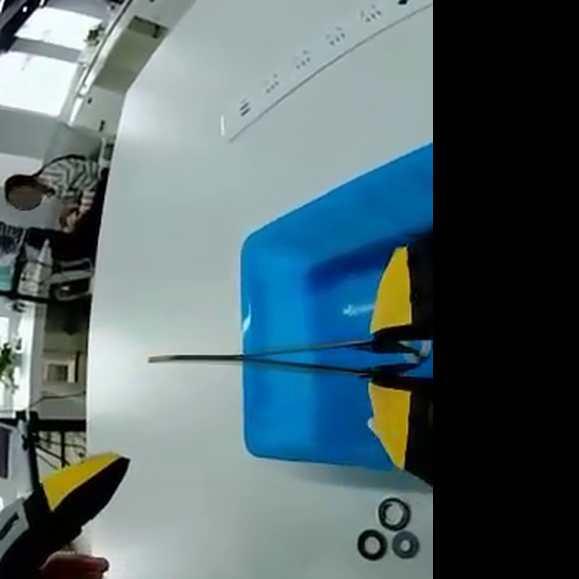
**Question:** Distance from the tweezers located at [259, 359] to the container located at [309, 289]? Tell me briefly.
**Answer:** About 6.1 cm.

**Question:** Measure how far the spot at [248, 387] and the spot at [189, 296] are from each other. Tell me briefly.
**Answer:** ~18.5 cm

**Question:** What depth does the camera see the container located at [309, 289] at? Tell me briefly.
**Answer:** 21.5 cm, roughly.

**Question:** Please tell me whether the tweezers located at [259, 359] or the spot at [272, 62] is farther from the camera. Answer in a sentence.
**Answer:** That would be the spot at [272, 62].

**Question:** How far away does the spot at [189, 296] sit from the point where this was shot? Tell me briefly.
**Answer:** 35.1 cm.

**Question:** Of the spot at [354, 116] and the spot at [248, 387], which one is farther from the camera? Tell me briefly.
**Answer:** The spot at [354, 116], I'd say.

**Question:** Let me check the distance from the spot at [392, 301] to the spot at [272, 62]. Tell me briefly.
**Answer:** Around 33.3 cm.

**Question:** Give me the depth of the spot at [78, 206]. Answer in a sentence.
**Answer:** Its depth is about 213.6 cm.

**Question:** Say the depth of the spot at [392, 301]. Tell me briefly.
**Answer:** Approximately 9.2 cm.

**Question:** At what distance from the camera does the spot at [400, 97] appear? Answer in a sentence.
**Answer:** I'd say 18.5 cm.

